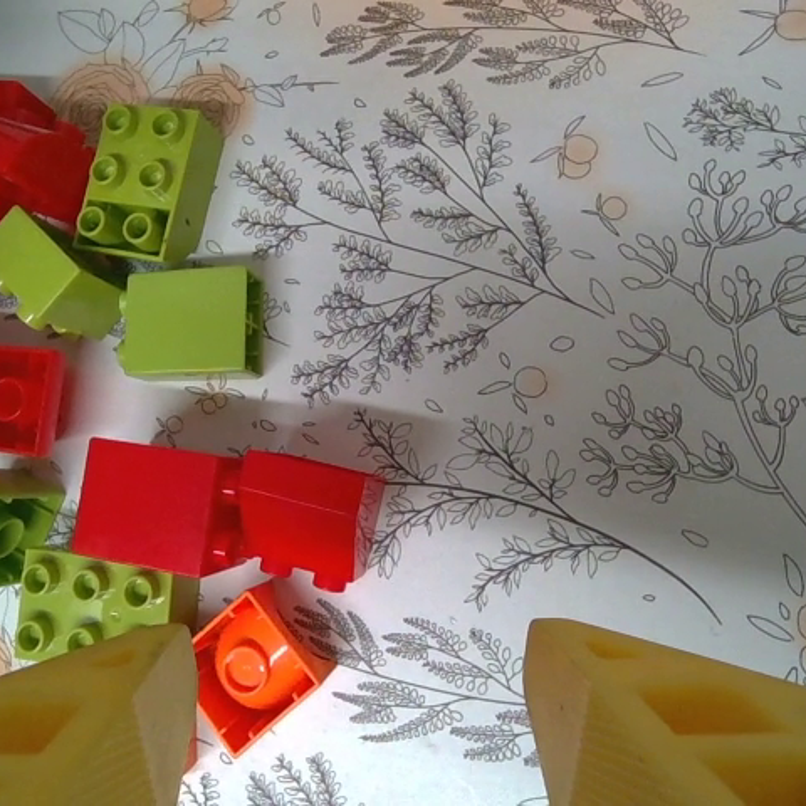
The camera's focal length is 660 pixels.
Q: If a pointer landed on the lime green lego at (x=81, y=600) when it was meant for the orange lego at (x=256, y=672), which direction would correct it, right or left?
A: Right
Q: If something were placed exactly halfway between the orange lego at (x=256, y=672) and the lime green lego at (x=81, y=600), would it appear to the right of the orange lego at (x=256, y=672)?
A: No
